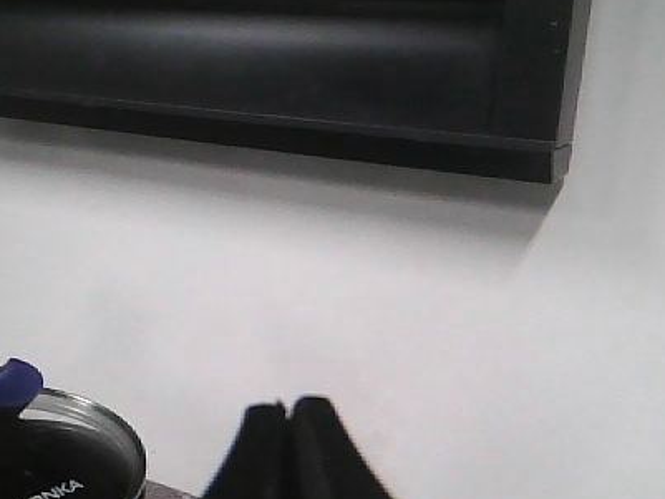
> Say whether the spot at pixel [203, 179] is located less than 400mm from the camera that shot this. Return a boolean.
false
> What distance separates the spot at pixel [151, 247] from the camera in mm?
roughly 658mm
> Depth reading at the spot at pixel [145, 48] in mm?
roughly 576mm
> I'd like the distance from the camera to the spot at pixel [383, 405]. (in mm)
roughly 593mm
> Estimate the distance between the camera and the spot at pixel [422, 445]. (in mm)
roughly 586mm
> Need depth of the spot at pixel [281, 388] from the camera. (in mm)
roughly 628mm
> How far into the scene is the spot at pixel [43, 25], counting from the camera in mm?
roughly 617mm
